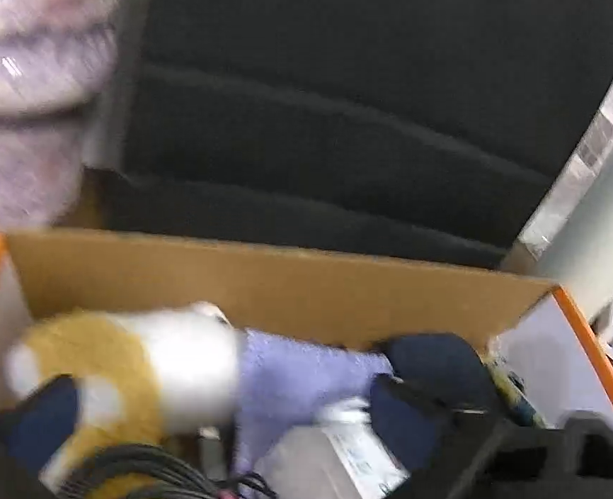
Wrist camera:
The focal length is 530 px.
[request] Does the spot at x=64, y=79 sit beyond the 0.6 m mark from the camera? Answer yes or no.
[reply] no
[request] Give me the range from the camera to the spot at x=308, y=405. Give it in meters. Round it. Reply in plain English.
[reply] Along the camera's viewing axis, the spot at x=308, y=405 is 0.23 m out.
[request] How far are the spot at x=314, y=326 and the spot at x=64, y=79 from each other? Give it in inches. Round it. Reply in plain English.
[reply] The Euclidean distance from the spot at x=314, y=326 to the spot at x=64, y=79 measures 7 in.
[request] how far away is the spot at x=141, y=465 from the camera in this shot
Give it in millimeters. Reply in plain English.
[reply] Seen from the camera, the spot at x=141, y=465 lies at a depth of 169 mm.
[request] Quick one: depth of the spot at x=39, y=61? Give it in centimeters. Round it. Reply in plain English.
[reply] In this image, the depth of the spot at x=39, y=61 is roughly 22 cm.
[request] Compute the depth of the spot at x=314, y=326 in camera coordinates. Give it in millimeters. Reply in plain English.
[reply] The spot at x=314, y=326 appears at a camera distance of 287 mm.
